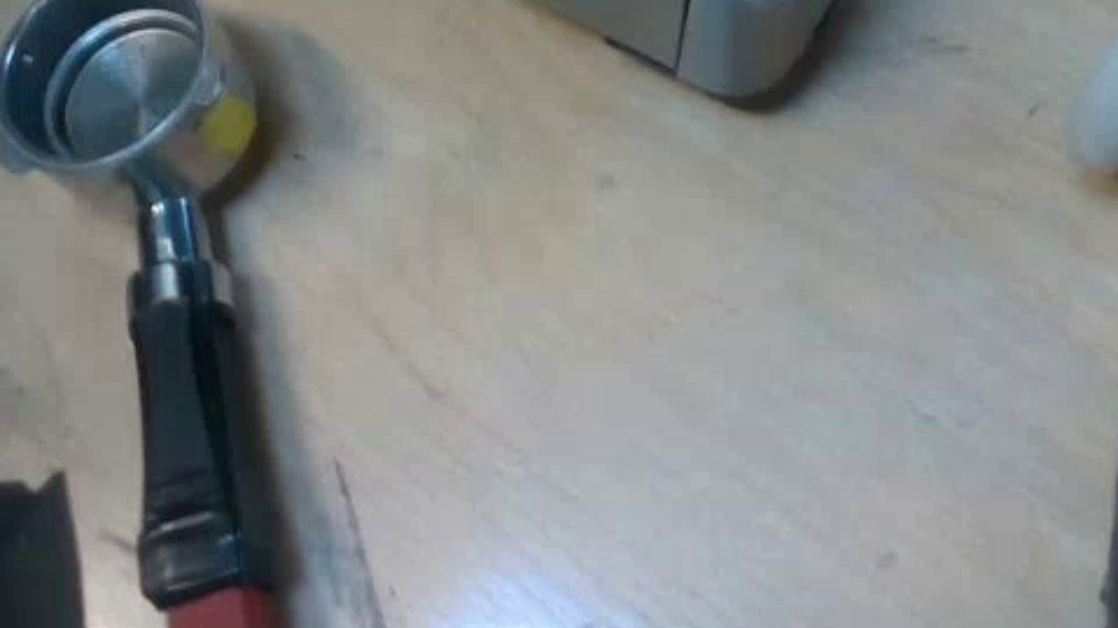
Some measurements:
What size is the dark handle seen at (206,524) along its longest edge?
about 7.0 cm

Not the length, the width: how wide is the dark handle seen at (206,524)?
about 2.8 cm

